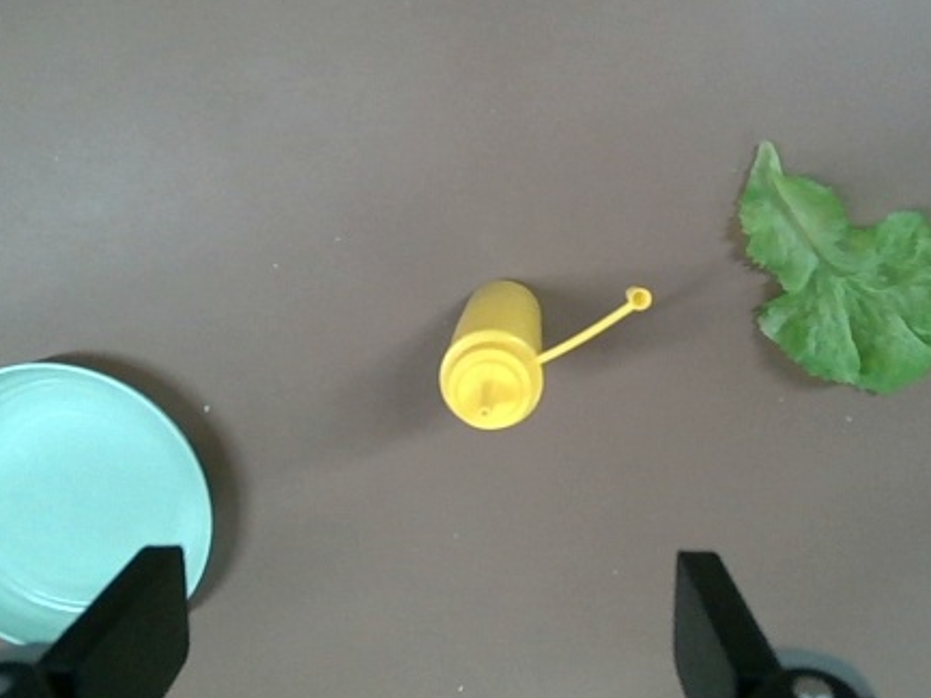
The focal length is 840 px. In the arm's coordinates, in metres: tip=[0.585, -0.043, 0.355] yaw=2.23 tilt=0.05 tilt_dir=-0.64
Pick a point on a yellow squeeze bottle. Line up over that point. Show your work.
Yellow squeeze bottle: at (495, 361)
Going straight down, the gripper lands at: (490, 333)
Offset right in the picture ≈ 0.003 m
Offset up in the picture ≈ -0.010 m
Picture right, in the arm's axes = (cos(yaw), sin(yaw)) = (cos(2.23), sin(2.23)) = (-0.612, 0.790)
Picture up, in the arm's axes = (-sin(yaw), cos(yaw)) = (-0.790, -0.612)
Move = offset right × picture right + offset up × picture up = 0.003 × (-0.612, 0.790) + (-0.010) × (-0.790, -0.612) = (0.006, 0.008) m
New position = tip + move = (0.585, -0.043) + (0.006, 0.008) = (0.591, -0.035) m
Length of the move = √(0.006² + 0.008²) = 0.010 m
Lined up before moving (within 0.02 m)? 0.010 < 0.02, so yes
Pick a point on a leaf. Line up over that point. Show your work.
Leaf: at (871, 301)
Going straight down, the gripper lands at: (490, 333)
Offset right in the picture ≈ 0.223 m
Offset up in the picture ≈ -0.007 m, ignoring height (the point only appears above the landing spot because of the viewpoint)
Picture right, in the arm's axes = (cos(yaw), sin(yaw)) = (cos(2.23), sin(2.23)) = (-0.612, 0.790)
Picture up, in the arm's axes = (-sin(yaw), cos(yaw)) = (-0.790, -0.612)
Move = offset right × picture right + offset up × picture up = 0.223 × (-0.612, 0.790) + (-0.007) × (-0.790, -0.612) = (-0.131, 0.180) m
New position = tip + move = (0.585, -0.043) + (-0.131, 0.180) = (0.454, 0.137) m
Length of the move = √((-0.131)² + 0.180²) = 0.223 m
Lined up before moving (within 0.02 m)? 0.223 ≥ 0.02, so no
